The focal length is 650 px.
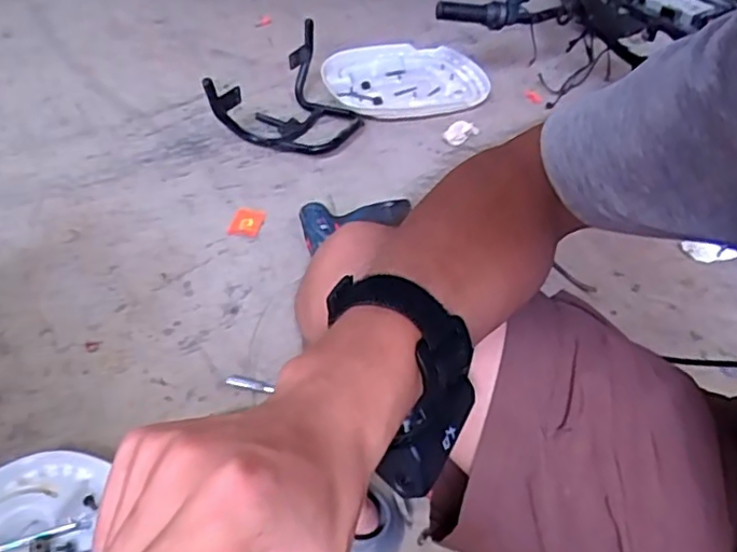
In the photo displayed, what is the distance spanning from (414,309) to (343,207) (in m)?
0.879

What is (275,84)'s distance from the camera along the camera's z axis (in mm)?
1535

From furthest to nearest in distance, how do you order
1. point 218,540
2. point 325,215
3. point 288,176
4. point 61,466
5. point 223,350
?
point 288,176
point 325,215
point 223,350
point 61,466
point 218,540

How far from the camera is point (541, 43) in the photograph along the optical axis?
5.156ft

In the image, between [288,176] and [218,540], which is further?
[288,176]

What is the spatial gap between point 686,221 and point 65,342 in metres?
0.832

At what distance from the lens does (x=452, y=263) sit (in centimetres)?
31.8

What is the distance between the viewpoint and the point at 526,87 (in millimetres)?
1501

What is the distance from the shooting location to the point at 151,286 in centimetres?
99.6

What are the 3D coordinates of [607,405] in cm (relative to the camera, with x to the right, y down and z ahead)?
(14.2, 7.7, 38.4)

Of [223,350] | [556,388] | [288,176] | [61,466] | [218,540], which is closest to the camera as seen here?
[218,540]

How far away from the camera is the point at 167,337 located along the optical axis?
3.032ft

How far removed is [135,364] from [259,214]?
36.7 cm

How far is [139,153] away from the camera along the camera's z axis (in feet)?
4.055

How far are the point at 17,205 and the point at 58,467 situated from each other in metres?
0.564

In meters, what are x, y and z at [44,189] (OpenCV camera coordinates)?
(-0.575, -0.154, 1.149)

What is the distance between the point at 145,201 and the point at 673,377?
956 millimetres

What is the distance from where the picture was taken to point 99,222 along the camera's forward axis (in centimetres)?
109.6

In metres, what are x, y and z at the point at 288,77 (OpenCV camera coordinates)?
(-0.189, -0.467, 1.520)

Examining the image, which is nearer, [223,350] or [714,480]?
[714,480]

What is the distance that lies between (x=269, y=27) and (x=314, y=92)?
0.406 m

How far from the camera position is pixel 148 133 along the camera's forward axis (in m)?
1.287
